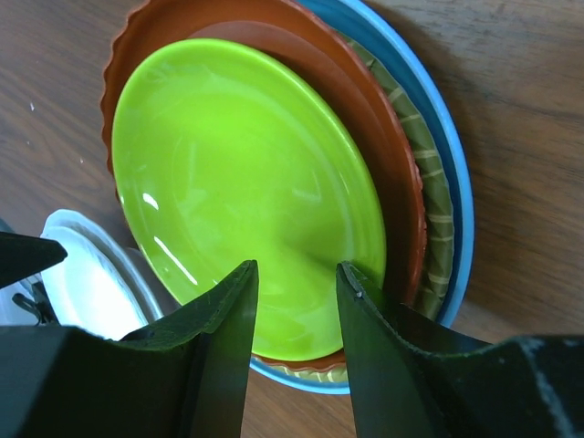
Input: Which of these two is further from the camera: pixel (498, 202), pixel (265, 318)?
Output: pixel (265, 318)
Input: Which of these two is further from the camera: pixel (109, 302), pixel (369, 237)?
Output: pixel (109, 302)
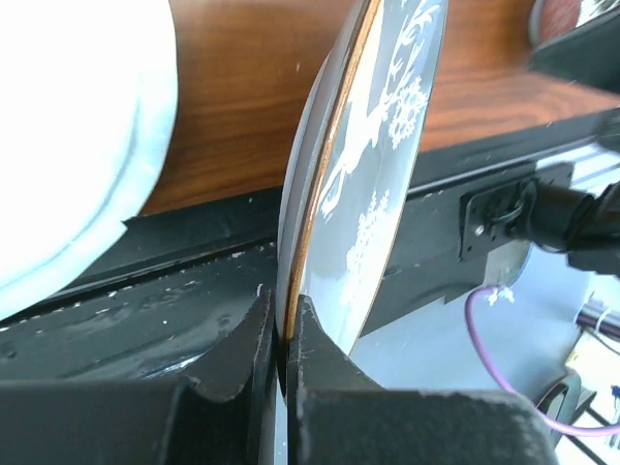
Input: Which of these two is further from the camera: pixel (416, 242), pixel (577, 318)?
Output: pixel (577, 318)
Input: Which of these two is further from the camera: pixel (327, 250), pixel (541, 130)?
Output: pixel (541, 130)
